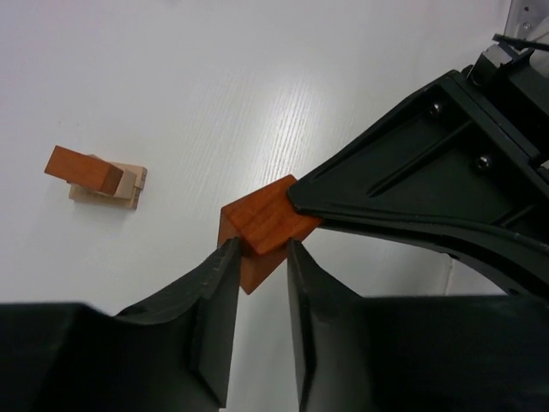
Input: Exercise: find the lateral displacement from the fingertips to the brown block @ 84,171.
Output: My estimate is 18.0 centimeters left.
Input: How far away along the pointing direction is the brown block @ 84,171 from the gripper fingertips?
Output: That'd be 15.4 centimeters.
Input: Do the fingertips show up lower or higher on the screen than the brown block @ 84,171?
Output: In the picture, the fingertips appear lower than the brown block @ 84,171.
